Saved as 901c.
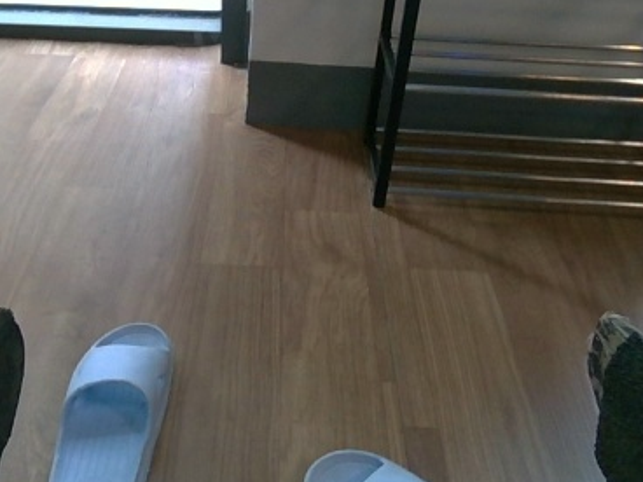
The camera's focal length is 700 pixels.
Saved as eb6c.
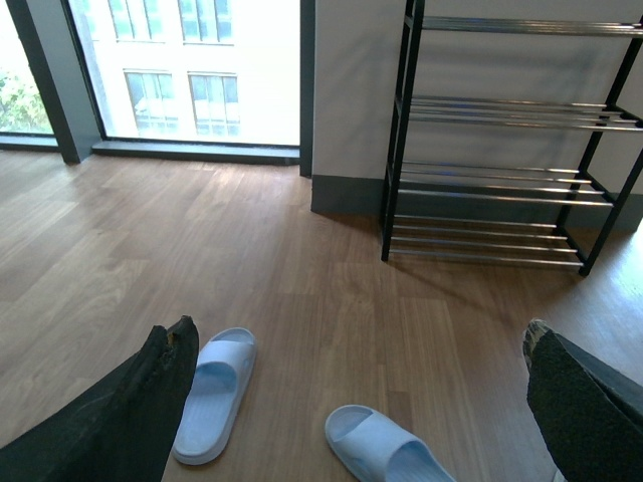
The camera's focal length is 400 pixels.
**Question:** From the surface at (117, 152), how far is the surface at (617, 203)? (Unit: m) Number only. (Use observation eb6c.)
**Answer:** 1.68

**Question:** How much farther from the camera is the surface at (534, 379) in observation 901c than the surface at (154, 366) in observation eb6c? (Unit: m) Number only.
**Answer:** 0.69

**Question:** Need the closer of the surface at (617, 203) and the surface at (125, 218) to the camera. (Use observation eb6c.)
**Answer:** surface at (617, 203)

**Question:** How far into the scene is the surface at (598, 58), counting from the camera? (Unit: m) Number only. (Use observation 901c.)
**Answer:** 1.21

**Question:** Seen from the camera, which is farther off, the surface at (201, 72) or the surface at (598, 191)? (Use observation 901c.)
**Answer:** surface at (201, 72)

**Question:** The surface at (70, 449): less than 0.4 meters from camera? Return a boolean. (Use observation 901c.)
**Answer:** False

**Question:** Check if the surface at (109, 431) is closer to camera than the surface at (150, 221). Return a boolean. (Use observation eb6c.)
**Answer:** True

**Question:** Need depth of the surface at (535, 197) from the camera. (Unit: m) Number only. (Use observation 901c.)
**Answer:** 1.00

